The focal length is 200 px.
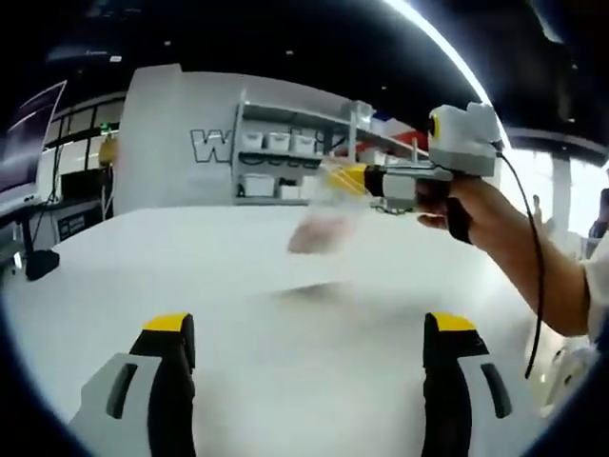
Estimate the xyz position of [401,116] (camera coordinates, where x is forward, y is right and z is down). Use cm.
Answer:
(366.8, 207.2, -247.3)

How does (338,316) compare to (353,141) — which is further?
(353,141)

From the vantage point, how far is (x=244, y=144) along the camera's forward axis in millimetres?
2100

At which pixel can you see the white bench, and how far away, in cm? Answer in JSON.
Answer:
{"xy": [190, 275], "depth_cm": 24.3}

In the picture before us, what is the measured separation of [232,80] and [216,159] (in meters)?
1.232

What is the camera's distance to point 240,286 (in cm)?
23.7

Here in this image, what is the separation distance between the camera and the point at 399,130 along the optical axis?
3851 millimetres

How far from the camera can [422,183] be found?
0.533 feet

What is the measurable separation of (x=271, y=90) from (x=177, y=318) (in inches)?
128.24

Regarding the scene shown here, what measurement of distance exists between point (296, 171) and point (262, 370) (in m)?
3.055

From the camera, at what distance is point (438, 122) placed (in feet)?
0.473

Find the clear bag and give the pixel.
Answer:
(329, 214)

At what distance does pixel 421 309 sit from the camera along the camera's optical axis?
196 mm

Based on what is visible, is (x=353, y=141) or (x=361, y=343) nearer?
(x=361, y=343)

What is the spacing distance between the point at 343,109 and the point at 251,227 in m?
3.175

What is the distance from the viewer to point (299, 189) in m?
2.589

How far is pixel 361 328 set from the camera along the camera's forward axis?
171 mm

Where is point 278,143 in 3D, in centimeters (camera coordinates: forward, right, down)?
(230.1, -36.0, -102.9)
